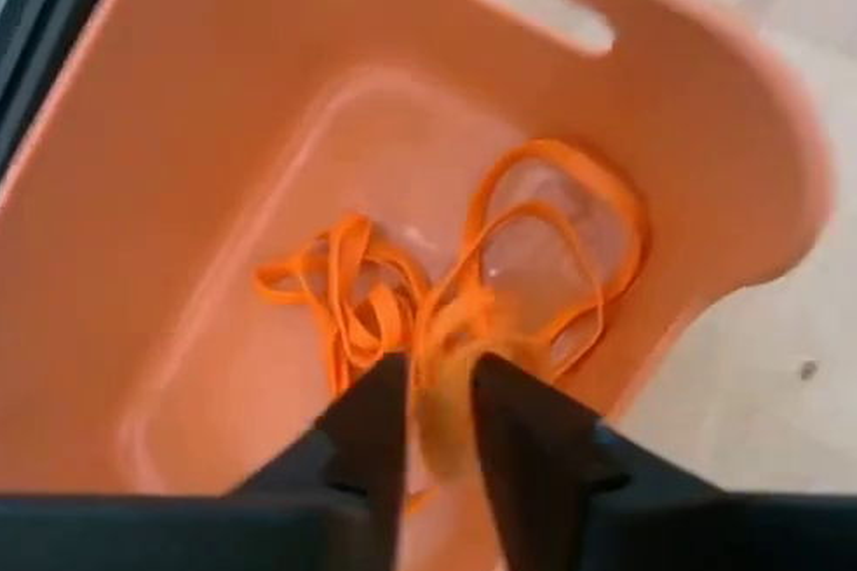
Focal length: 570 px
> Would the jaws have to travel up or down in the wrist-cam image to be aimed directly at the orange basket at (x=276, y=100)?
Up, toward the orange basket.
> how far left-right is the orange basket relative to the hand
Should be 4.6 cm to the left.
> what's the forward distance to the orange basket from the fingertips along the gripper's pointing direction
That'd be 9.1 cm.
